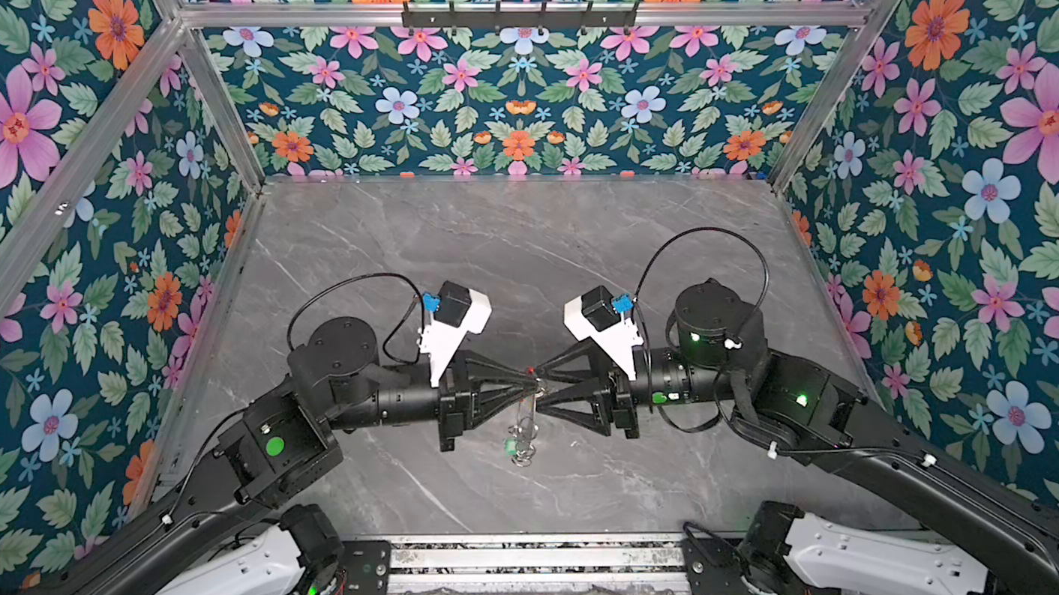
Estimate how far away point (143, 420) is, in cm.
89.7
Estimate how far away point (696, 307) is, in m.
0.49
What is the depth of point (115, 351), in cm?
83.5
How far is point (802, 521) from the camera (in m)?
0.65
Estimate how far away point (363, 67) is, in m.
1.05
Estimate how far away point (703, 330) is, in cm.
47.4
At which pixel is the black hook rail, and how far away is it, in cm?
(496, 16), 94.1 cm
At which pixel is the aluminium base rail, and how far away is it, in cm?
(603, 593), 73.7 cm
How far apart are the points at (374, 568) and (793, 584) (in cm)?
53.1
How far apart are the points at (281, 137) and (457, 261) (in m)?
0.47
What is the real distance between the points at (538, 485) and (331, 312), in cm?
47.5
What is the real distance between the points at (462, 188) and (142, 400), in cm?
70.2
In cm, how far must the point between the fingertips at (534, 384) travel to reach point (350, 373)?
19.5
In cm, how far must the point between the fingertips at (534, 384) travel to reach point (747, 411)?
19.6
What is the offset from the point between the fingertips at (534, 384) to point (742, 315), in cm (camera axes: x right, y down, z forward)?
17.3, -8.2, -8.1
